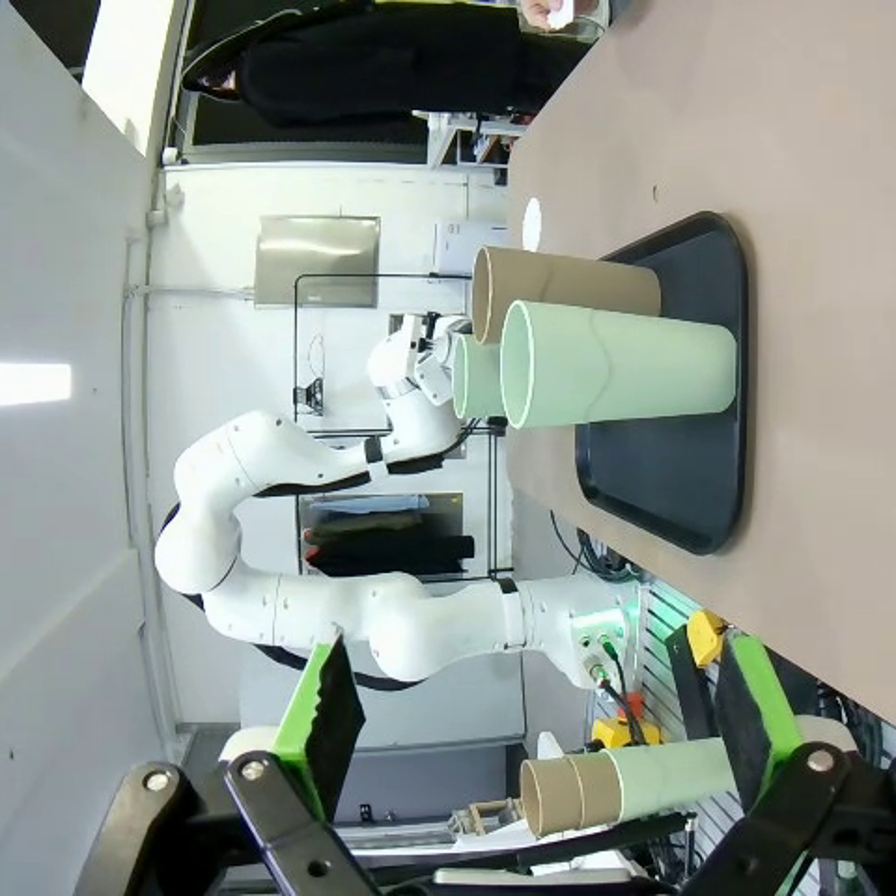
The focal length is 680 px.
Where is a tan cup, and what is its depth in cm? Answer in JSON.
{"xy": [508, 275], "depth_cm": 53.9}
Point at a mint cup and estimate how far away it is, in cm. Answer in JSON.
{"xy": [579, 364], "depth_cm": 42.3}
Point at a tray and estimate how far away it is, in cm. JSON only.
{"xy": [665, 475], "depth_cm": 58.6}
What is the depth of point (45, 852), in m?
1.987
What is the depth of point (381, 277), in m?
4.198
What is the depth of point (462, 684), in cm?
460.8
